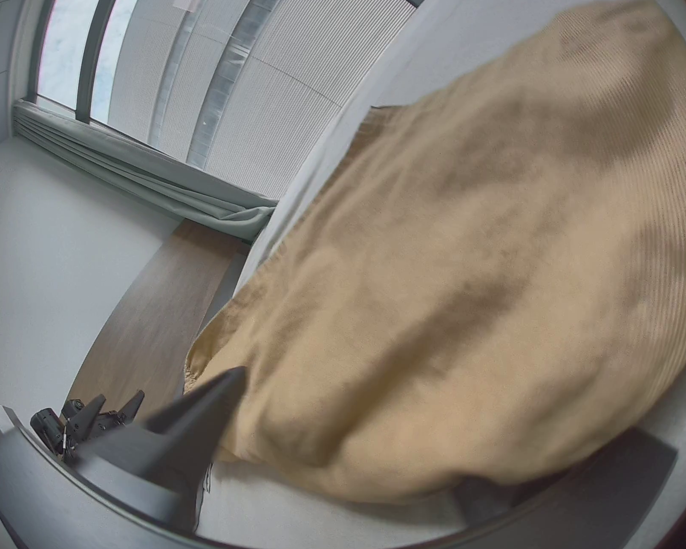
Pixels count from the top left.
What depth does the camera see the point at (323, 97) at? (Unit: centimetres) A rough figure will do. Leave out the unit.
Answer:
79
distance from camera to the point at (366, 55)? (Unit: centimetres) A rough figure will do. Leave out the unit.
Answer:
65
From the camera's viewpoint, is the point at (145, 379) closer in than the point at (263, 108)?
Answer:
Yes.
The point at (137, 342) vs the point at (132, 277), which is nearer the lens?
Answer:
point at (137, 342)
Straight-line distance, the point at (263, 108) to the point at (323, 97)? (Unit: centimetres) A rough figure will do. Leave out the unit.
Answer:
28
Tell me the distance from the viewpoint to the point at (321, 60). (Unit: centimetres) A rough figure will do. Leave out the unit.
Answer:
66
